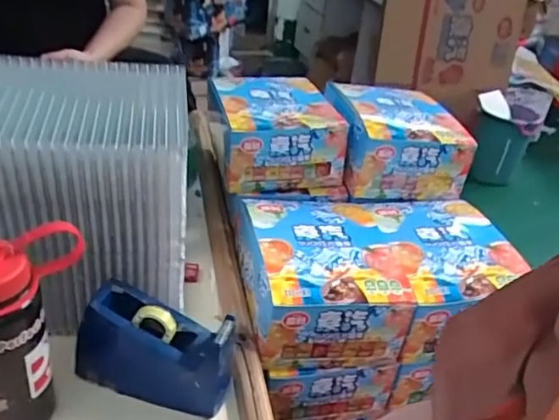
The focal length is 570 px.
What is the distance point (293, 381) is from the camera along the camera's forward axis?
0.594 m

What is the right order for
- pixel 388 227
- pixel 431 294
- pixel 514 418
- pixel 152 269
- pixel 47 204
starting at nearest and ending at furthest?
pixel 514 418 → pixel 47 204 → pixel 152 269 → pixel 431 294 → pixel 388 227

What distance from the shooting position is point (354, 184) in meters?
0.732

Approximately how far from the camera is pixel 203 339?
19.83 inches

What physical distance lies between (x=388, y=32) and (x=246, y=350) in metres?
1.715

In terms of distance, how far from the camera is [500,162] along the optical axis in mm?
2172

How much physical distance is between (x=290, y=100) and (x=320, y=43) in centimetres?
201.2

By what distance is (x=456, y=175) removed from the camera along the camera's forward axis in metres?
0.750

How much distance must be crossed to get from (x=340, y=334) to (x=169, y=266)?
0.186 m

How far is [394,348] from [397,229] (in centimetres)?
14.3

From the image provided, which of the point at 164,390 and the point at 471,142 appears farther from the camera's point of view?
the point at 471,142

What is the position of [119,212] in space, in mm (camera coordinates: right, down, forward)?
(-138, 2, 493)

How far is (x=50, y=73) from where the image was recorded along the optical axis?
556 millimetres

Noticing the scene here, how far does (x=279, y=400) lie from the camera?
1.990 ft

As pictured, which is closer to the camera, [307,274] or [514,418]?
[514,418]

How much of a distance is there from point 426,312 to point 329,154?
0.788 ft

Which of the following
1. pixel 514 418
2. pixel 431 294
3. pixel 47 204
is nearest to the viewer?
pixel 514 418

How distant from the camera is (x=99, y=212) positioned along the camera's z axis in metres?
0.490

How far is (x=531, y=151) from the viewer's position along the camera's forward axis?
239.5cm

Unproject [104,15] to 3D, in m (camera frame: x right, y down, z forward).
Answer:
(-0.421, -0.468, 1.375)

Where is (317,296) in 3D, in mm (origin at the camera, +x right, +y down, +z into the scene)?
(37, 85, 560)

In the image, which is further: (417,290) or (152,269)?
(417,290)

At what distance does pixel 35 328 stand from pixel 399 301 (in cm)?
33.9
